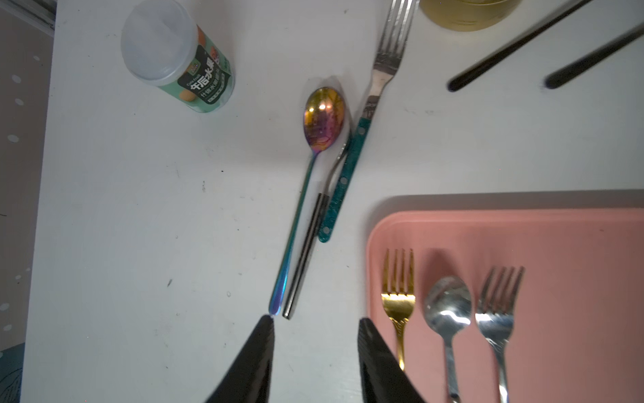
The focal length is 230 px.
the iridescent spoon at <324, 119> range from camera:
20.7 cm.
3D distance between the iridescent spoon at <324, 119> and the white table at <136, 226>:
24.2 cm.
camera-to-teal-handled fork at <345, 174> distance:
21.3 cm.
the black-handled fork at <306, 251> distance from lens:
22.1 cm.
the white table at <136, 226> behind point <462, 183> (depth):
5.5 cm.
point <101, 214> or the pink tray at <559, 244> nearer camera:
The pink tray at <559, 244>.
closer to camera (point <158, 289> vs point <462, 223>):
Point <462, 223>.
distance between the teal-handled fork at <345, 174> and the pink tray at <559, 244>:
18.1 cm.
